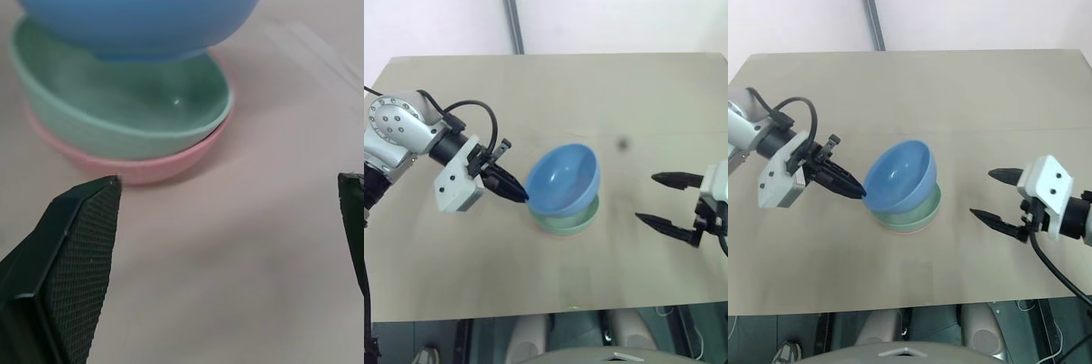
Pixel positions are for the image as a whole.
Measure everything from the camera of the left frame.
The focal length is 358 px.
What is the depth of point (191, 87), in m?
0.263
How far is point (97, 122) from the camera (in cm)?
17.1
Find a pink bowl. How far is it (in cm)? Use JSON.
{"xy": [150, 167], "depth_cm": 19.7}
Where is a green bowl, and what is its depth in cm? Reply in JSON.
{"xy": [86, 116], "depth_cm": 17.0}
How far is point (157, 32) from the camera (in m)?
0.165
